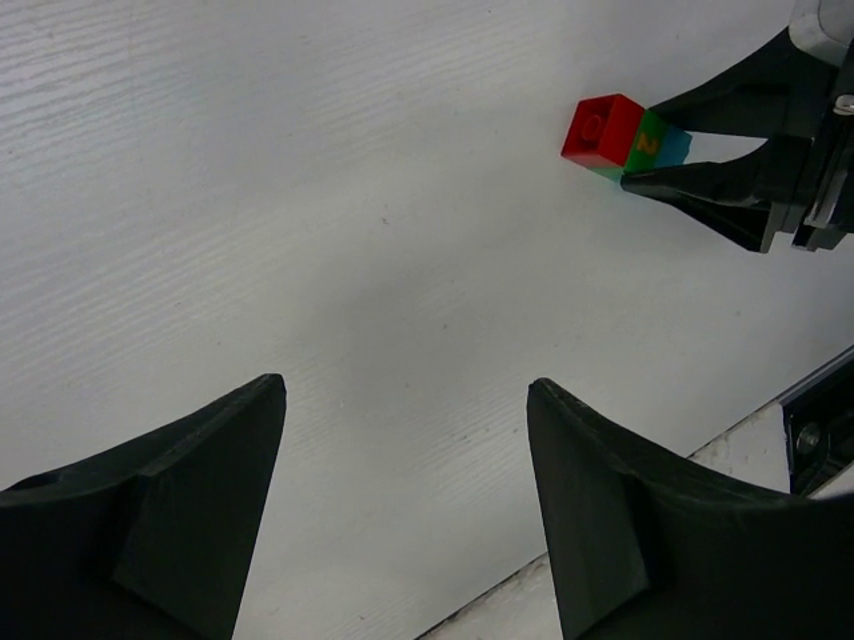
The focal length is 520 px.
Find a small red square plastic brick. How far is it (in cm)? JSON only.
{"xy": [606, 120], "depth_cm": 26.4}
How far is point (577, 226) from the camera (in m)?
0.307
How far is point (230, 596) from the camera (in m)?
0.110
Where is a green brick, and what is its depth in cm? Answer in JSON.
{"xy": [650, 134], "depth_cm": 27.2}
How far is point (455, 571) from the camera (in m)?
0.343
